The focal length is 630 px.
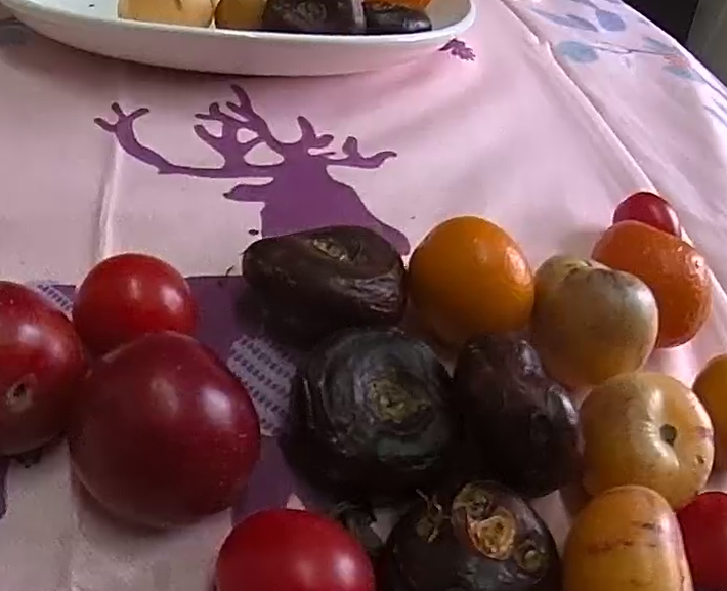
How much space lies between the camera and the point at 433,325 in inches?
6.80

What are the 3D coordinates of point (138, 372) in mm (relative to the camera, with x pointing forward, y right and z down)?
(114, -43, 14)

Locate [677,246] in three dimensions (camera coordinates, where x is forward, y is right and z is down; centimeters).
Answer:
(19.8, 10.8, -2.2)

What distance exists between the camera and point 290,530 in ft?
0.365

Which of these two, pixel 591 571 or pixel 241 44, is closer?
pixel 591 571

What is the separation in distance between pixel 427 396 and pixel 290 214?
87 mm

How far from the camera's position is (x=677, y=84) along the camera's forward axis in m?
0.399

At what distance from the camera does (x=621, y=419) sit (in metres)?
0.148

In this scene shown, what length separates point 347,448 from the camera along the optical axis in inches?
5.20

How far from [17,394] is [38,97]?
0.164m

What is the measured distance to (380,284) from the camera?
163mm

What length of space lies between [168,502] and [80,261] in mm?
89

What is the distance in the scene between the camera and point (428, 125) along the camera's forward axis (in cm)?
26.9

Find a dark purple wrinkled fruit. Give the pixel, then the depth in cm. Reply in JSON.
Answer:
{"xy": [478, 574], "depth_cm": 11.8}

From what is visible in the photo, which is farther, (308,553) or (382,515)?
(382,515)

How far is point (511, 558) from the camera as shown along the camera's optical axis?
4.80 inches

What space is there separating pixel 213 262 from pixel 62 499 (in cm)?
8.3

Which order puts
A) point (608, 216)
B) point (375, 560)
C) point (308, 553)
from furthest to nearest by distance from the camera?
point (608, 216) > point (375, 560) > point (308, 553)
